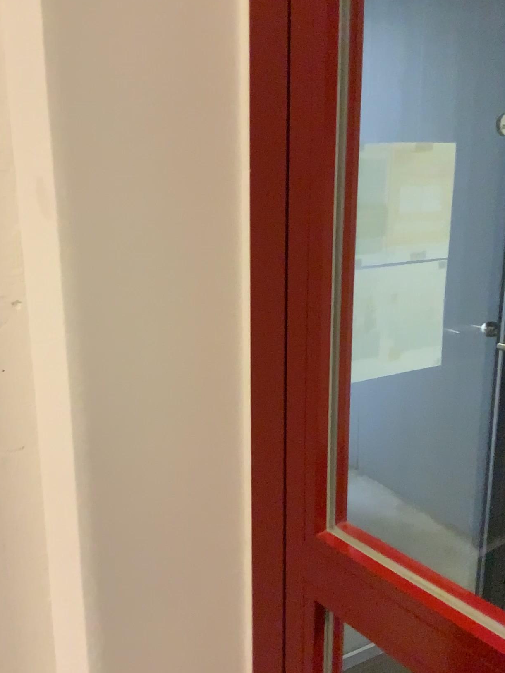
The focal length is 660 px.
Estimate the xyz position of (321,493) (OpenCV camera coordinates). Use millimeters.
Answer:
(87, 198, 841)

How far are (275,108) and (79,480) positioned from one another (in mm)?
492

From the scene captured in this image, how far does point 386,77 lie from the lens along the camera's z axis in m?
2.92

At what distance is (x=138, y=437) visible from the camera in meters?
0.81

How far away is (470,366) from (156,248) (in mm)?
899

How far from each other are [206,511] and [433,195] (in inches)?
45.7

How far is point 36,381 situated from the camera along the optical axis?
2.65 feet

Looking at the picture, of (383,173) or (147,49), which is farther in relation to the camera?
(383,173)

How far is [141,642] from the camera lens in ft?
2.88

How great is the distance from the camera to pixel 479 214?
1.39 meters

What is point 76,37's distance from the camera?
66 cm

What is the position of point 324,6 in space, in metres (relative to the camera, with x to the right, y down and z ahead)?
(0.08, -0.35, 0.69)

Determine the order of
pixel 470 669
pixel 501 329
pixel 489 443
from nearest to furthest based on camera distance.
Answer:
pixel 470 669 < pixel 501 329 < pixel 489 443

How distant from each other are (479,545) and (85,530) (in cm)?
165

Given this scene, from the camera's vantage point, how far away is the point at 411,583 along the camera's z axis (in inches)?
28.7

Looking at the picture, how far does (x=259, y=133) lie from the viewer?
2.61 feet

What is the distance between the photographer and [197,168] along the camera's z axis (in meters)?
0.79

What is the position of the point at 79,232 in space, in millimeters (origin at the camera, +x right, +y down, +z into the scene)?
(-187, -112, 706)

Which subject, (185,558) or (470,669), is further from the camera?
(185,558)

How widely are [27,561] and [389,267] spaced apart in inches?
46.1

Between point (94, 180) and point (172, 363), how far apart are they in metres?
0.24

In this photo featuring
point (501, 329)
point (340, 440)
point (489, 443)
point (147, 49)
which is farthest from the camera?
point (489, 443)
